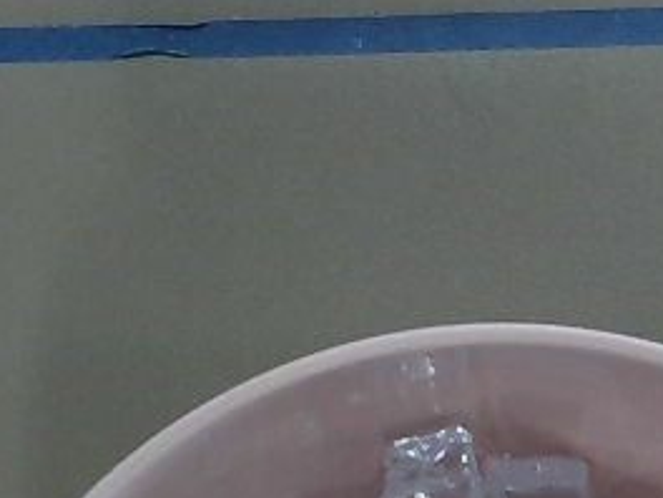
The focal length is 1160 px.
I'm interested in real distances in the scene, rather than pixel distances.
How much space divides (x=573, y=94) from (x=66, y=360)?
0.15 meters

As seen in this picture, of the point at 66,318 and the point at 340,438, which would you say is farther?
the point at 66,318

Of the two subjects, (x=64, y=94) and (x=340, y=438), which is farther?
(x=64, y=94)

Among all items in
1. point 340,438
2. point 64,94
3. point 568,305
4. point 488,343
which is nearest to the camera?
point 488,343

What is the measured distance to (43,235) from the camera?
31.2cm

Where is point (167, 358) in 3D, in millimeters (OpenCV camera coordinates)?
(-43, 29, 303)

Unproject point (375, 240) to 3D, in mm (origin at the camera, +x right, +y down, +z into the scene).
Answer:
(12, -2, 303)

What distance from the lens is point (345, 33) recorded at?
313 mm

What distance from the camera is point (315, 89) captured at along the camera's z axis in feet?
1.02

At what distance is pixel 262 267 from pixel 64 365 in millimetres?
58

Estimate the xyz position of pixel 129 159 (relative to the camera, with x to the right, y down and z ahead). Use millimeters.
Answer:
(-54, -24, 313)

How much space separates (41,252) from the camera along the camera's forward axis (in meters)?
0.31

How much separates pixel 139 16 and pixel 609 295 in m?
0.15

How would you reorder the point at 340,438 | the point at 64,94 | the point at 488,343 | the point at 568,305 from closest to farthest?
the point at 488,343
the point at 340,438
the point at 568,305
the point at 64,94

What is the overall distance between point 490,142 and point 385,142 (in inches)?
1.09

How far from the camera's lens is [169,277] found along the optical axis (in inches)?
12.08

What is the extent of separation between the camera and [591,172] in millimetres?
300

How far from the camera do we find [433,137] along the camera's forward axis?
1.003 ft

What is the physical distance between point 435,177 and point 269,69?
2.10 inches

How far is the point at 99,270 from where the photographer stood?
12.18 inches

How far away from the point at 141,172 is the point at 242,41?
44mm

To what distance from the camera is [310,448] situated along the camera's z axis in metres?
0.22

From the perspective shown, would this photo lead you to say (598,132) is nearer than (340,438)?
No
